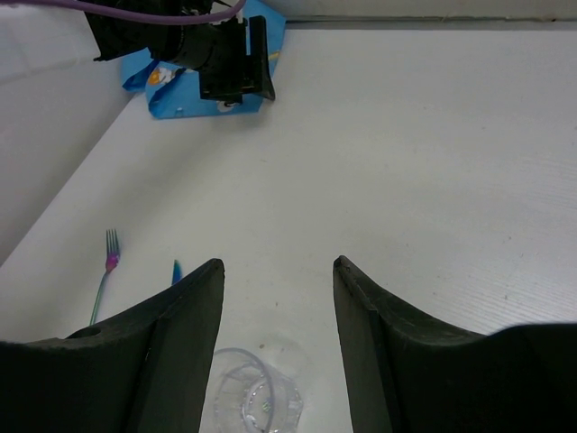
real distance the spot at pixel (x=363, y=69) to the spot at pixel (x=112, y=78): 50.7 cm
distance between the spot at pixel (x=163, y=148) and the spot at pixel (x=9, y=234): 33.2 cm
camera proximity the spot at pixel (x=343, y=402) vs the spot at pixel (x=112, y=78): The spot at pixel (x=343, y=402)
